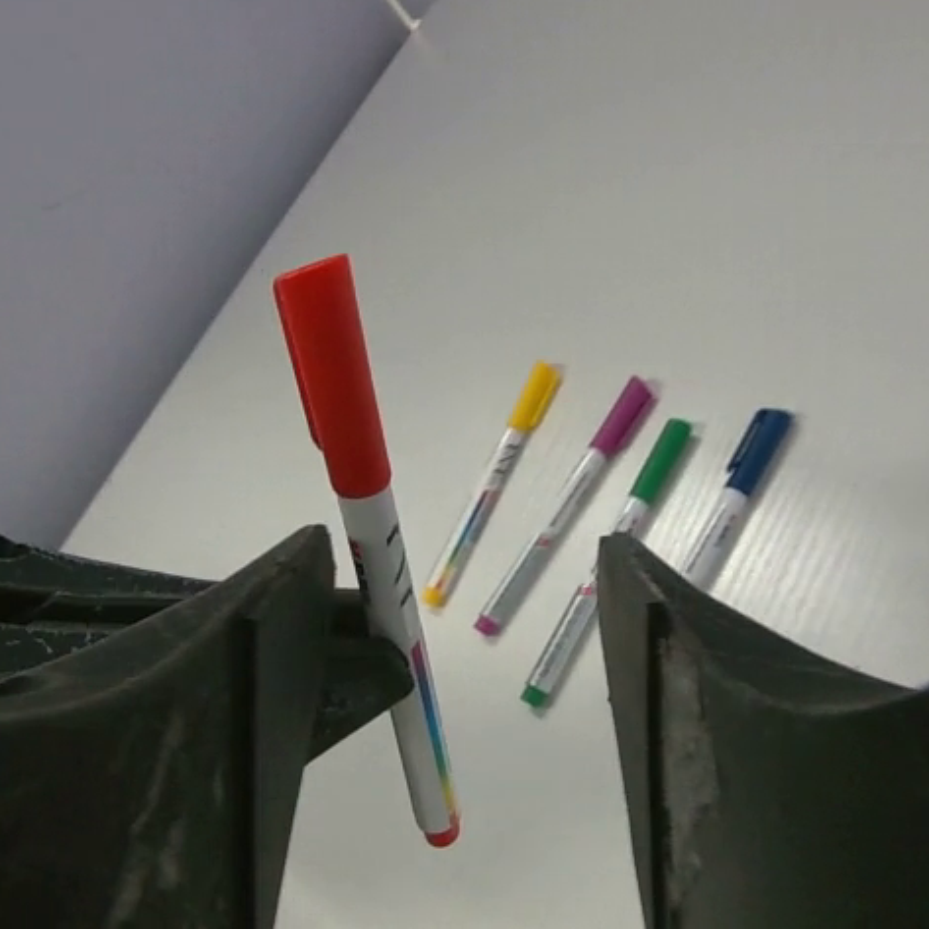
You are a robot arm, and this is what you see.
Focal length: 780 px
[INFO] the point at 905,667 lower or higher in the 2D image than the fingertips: lower
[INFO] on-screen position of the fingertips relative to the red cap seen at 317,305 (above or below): below
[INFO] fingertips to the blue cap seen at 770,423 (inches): 8.3
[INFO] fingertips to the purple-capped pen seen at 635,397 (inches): 9.2
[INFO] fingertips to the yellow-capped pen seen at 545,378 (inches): 10.5
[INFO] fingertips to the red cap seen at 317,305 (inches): 2.2
